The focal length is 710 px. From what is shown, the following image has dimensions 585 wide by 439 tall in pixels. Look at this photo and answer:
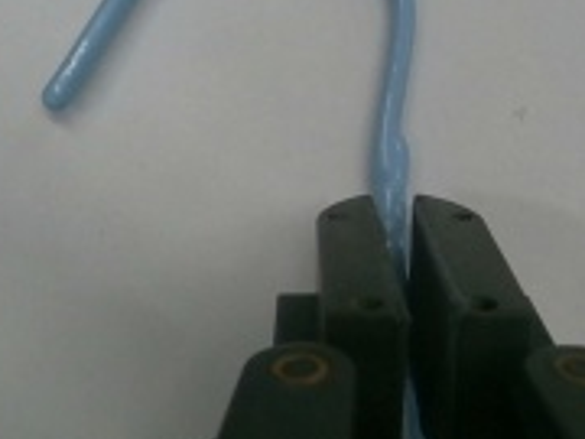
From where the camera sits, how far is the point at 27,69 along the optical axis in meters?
0.123

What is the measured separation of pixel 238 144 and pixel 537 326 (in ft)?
0.203

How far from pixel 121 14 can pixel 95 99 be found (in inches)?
0.61

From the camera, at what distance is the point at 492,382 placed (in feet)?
0.233

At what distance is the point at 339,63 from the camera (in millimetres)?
119

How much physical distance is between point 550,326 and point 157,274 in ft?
0.206

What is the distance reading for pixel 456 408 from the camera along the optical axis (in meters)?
0.072

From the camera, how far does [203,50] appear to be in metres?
0.121

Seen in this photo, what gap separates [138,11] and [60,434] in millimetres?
71

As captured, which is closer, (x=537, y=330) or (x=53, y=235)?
(x=537, y=330)

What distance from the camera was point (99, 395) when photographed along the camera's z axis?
0.112 m

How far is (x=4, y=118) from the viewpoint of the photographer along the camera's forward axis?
0.398 ft

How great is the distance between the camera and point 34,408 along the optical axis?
0.112m

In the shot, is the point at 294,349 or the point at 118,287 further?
the point at 118,287

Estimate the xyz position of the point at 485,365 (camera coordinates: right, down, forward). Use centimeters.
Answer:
(2.0, 1.5, 7.1)

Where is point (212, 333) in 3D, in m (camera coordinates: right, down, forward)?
(-0.012, 0.018, 0.112)

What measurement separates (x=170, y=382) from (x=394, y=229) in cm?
4.2

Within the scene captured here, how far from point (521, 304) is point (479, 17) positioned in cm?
6.5

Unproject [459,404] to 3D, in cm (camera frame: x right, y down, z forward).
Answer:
(1.7, 1.9, 7.2)

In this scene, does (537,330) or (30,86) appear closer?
(537,330)

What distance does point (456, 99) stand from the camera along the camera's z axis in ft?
0.382
